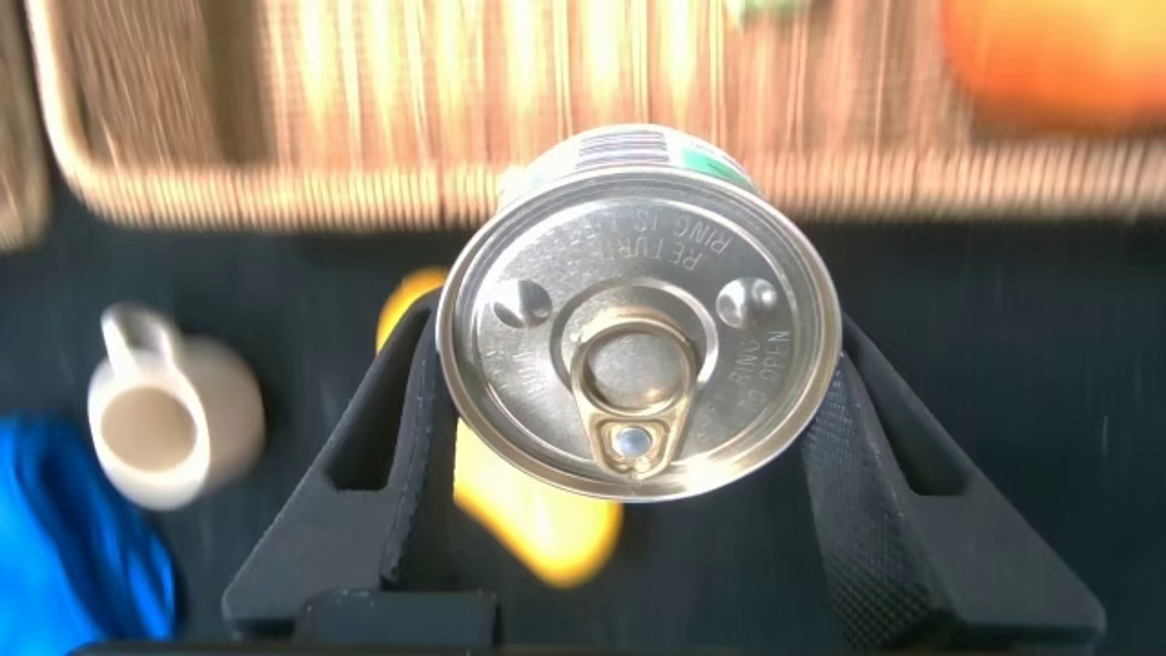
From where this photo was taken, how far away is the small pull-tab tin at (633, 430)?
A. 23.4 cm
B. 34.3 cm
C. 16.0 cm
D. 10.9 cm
D.
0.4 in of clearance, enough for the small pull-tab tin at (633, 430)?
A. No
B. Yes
A.
